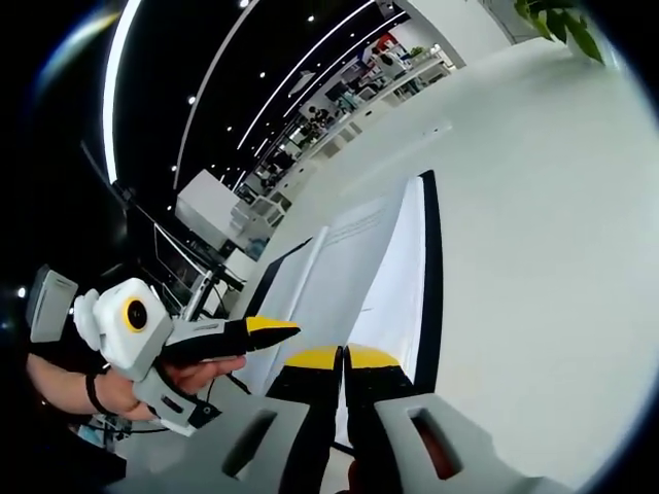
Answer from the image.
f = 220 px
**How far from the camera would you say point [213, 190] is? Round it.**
Around 412 cm

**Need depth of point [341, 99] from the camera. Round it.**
Around 461 cm

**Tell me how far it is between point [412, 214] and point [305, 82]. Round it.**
Around 639 cm

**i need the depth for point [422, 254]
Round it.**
Around 18 cm

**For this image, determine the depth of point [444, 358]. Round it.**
Around 11 cm

